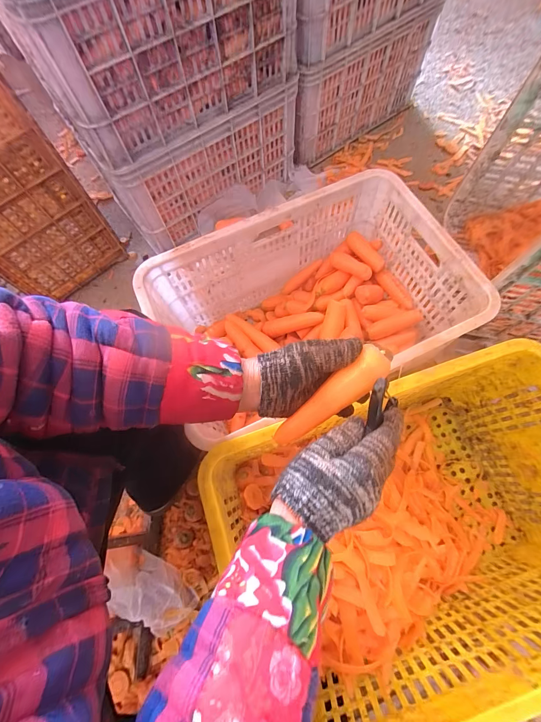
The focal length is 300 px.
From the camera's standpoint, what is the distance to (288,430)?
0.314m

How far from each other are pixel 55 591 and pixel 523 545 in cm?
76.3

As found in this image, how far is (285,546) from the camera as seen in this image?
219 mm

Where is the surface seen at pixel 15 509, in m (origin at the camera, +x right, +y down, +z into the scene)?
(-0.139, 0.081, 0.164)

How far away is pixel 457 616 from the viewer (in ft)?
1.514

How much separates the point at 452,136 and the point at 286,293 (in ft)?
2.758

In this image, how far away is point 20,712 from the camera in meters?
0.144

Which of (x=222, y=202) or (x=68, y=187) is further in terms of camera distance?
(x=222, y=202)

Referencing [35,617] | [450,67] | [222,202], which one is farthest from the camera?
[450,67]

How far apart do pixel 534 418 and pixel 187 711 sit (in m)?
0.569

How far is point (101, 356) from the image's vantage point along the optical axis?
25.1 cm

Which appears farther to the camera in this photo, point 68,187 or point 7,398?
point 68,187

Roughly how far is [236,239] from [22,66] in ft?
4.661

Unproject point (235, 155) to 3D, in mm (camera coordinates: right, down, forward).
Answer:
(-91, -536, 789)

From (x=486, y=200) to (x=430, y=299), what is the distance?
1.519 feet

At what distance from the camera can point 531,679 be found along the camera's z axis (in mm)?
324

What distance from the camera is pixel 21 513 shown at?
0.553 ft

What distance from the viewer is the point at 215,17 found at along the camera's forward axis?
55.1 cm

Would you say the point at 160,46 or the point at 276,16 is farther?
the point at 276,16

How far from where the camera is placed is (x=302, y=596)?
0.203 metres

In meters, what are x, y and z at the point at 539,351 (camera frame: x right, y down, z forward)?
(0.386, -0.013, 0.434)

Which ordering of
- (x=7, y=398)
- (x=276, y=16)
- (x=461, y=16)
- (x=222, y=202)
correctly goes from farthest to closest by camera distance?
(x=461, y=16), (x=222, y=202), (x=276, y=16), (x=7, y=398)

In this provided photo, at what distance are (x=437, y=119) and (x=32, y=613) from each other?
4.897 feet
